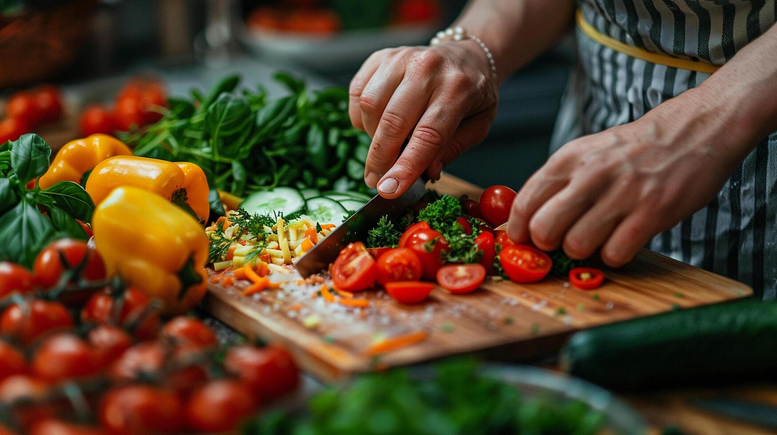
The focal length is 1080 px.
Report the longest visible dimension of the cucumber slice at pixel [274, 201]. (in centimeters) 5.4
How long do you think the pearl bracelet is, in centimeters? 5.9
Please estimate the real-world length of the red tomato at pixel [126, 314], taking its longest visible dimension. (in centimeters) 4.5
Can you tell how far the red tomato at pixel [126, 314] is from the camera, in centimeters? 65.9
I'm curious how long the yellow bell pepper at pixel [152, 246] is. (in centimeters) 9.2
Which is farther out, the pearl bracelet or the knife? pearl bracelet
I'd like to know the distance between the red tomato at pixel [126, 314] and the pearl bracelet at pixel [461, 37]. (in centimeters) 44.1
